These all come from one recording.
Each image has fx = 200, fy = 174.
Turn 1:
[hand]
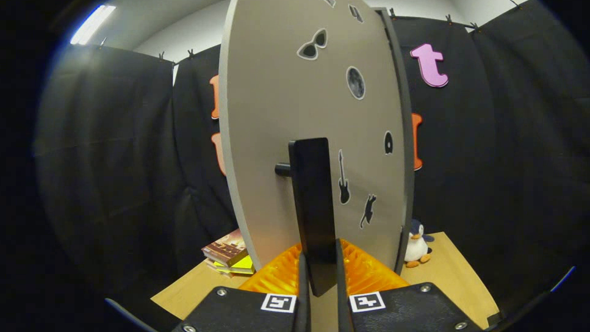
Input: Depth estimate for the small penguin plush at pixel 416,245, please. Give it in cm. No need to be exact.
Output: 56 cm
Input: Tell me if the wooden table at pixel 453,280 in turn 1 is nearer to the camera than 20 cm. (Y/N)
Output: N
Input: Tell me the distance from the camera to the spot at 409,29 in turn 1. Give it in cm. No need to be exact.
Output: 63 cm
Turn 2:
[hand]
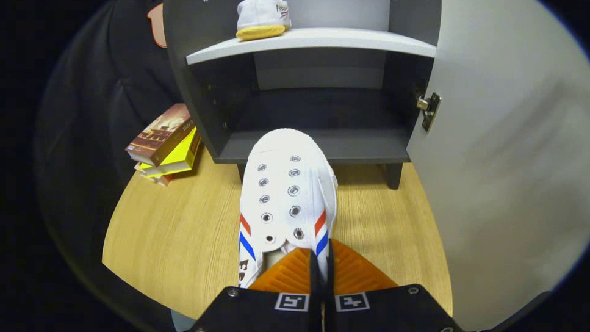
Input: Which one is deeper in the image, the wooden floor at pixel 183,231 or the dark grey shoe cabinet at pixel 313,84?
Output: The dark grey shoe cabinet
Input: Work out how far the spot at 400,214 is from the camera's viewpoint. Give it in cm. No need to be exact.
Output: 35 cm
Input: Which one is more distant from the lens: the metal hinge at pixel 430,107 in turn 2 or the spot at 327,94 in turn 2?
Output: The spot at 327,94 in turn 2
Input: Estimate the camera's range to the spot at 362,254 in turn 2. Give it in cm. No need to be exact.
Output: 31 cm
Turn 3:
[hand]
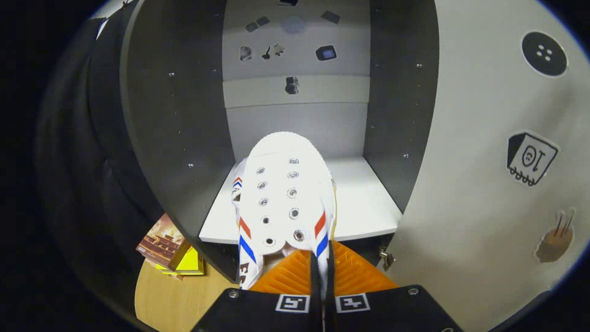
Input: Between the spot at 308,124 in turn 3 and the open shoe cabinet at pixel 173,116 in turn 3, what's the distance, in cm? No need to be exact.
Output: 31 cm
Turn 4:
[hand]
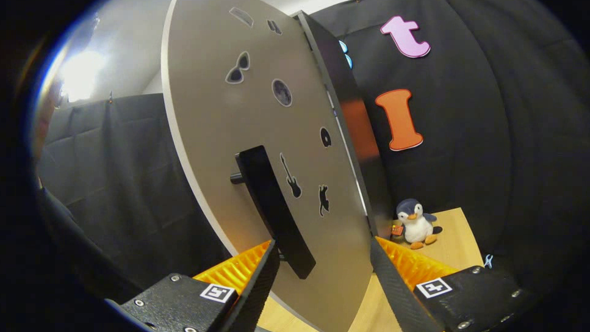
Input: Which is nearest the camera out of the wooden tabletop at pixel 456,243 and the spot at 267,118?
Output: The spot at 267,118
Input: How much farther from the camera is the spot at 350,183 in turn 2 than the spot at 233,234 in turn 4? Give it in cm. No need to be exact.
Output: 28 cm
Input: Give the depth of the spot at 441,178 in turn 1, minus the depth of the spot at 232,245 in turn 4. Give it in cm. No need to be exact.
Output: 60 cm
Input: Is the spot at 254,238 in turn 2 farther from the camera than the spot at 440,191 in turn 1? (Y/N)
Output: N
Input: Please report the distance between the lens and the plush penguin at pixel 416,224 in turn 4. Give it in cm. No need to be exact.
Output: 58 cm
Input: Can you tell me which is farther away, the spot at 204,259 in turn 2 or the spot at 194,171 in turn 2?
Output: The spot at 194,171 in turn 2
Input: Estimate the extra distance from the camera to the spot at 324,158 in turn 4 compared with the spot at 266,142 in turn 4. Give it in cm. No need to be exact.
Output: 12 cm
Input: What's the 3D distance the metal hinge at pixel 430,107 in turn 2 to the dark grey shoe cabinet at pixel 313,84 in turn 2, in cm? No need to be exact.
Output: 35 cm
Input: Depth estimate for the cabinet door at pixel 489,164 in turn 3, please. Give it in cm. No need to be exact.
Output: 11 cm
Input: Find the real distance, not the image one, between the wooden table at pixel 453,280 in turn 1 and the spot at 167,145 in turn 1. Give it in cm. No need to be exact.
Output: 145 cm
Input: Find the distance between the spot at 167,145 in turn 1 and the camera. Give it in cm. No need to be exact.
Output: 96 cm
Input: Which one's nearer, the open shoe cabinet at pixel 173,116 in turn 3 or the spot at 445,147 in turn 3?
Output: The spot at 445,147 in turn 3
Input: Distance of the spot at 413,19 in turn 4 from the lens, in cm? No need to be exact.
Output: 50 cm
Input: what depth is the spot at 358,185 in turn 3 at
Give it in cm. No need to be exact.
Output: 38 cm
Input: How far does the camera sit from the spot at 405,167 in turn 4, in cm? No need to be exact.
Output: 78 cm
